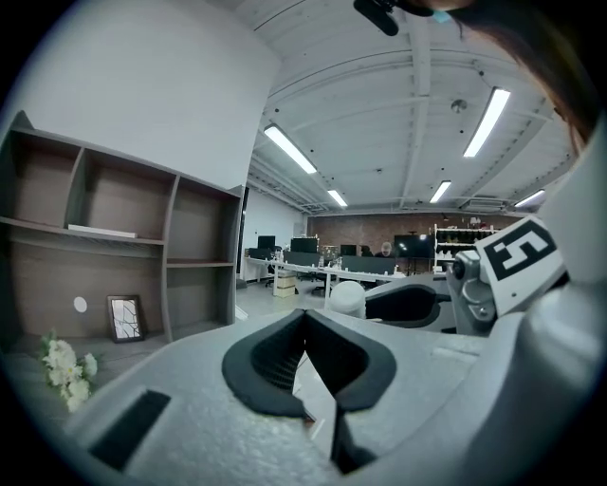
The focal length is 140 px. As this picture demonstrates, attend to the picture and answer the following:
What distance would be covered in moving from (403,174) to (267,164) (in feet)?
9.922

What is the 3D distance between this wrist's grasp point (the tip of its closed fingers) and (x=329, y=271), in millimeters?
2370

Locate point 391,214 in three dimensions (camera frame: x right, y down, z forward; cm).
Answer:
(299.0, -87.2, 442.3)

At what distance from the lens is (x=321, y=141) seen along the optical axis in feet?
7.158

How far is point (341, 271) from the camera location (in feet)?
7.446

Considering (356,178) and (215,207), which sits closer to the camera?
(215,207)

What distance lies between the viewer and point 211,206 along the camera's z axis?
564 mm

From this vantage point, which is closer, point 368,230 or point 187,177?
point 187,177

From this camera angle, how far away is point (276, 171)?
115.62 inches

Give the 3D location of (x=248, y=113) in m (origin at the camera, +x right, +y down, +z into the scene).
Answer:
(-0.332, -0.751, 0.656)

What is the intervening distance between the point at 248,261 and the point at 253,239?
644mm

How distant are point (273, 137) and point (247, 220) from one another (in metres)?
2.592

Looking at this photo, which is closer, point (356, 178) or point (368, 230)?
point (356, 178)

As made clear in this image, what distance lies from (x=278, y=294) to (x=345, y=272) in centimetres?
164.0

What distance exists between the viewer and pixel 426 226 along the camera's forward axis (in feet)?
12.546

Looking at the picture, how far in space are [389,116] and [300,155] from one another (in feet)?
4.627

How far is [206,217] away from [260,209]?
12.349 ft

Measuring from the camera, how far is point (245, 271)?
371.6 cm

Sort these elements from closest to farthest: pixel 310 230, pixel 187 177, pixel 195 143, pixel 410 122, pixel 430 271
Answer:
1. pixel 187 177
2. pixel 195 143
3. pixel 410 122
4. pixel 430 271
5. pixel 310 230

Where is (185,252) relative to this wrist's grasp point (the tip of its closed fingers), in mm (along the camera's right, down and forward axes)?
(-476, 0, 361)

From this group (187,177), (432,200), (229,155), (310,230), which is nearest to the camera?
(187,177)

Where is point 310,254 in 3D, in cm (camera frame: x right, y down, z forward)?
(12.6, 28.6, 264.2)

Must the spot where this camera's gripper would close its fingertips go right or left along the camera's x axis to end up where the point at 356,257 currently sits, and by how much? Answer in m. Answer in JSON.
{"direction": "right", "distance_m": 0.828}

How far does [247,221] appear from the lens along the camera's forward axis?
3.751m

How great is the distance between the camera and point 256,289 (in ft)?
11.347

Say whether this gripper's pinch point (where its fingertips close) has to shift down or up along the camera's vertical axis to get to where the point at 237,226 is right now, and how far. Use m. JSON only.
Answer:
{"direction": "up", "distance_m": 0.107}

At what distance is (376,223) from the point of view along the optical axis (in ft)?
15.194
